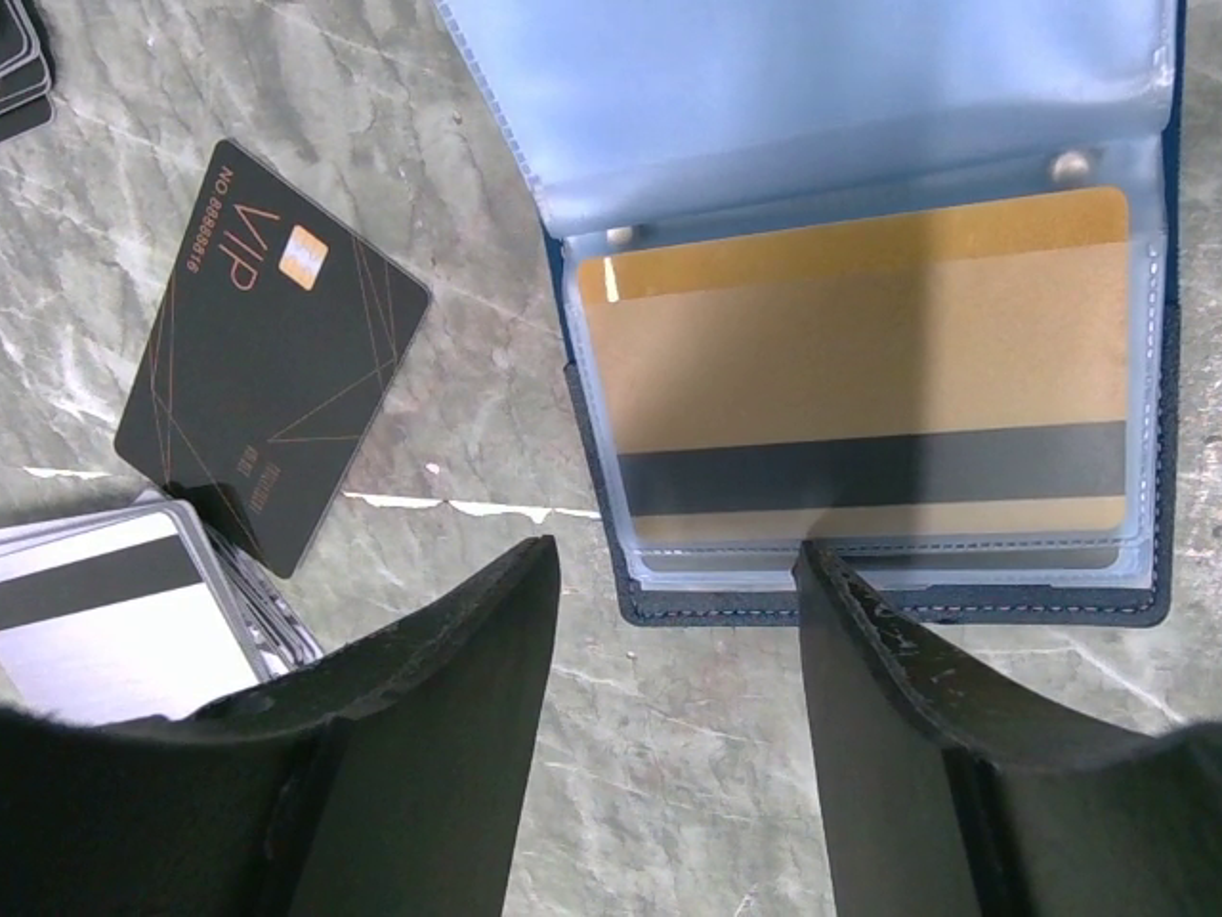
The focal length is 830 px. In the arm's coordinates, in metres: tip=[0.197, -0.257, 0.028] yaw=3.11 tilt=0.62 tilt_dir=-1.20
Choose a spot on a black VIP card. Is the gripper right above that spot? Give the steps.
Black VIP card: at (287, 319)
Spot straight below the gripper: (688, 544)
Gap right in the image ≈ -0.090 m
Gap up in the image ≈ 0.037 m
Image right, in the arm's axes = (cos(yaw), sin(yaw)) = (cos(3.11), sin(3.11)) = (-1.000, 0.032)
Image up, in the arm's axes = (-sin(yaw), cos(yaw)) = (-0.032, -1.000)
Move = gap right · image right + gap up · image up = -0.090 · (-1.000, 0.032) + 0.037 · (-0.032, -1.000) = (0.089, -0.040) m
Goal = tip + move = (0.197, -0.257) + (0.089, -0.040) = (0.286, -0.297) m
Distance to move = √(0.089² + (-0.040)²) = 0.098 m
Lined up (within 0.02 m)? 0.098 ≥ 0.02, so no
